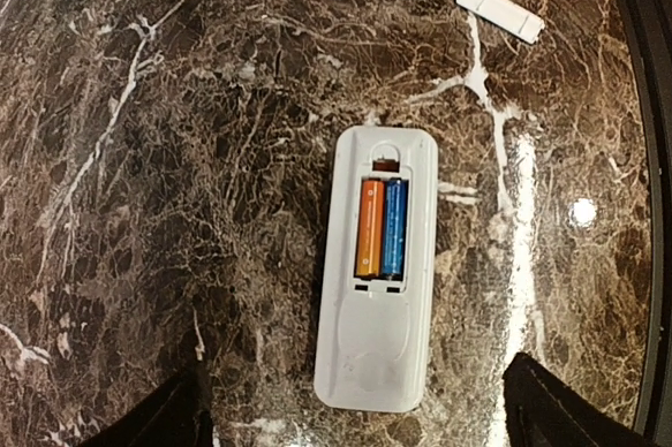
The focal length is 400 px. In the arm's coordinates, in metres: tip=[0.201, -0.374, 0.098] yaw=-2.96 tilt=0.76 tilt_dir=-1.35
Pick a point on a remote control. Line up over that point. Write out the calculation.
Remote control: at (371, 355)
Going straight down, the gripper lands at: (364, 354)
Error right in the image ≈ 0.003 m
Error up in the image ≈ -0.001 m
Image right, in the arm's axes = (cos(yaw), sin(yaw)) = (cos(-2.96), sin(-2.96)) = (-0.984, -0.181)
Image up, in the arm's axes = (-sin(yaw), cos(yaw)) = (0.181, -0.984)
Move = error right × image right + error up × image up = 0.003 × (-0.984, -0.181) + (-0.001) × (0.181, -0.984) = (-0.003, 0.000) m
New position = tip + move = (0.201, -0.374) + (-0.003, 0.000) = (0.198, -0.374) m
Distance to move = √((-0.003)² + 0.000²) = 0.003 m
Lined up already (within 0.02 m)? 0.003 < 0.02, so yes
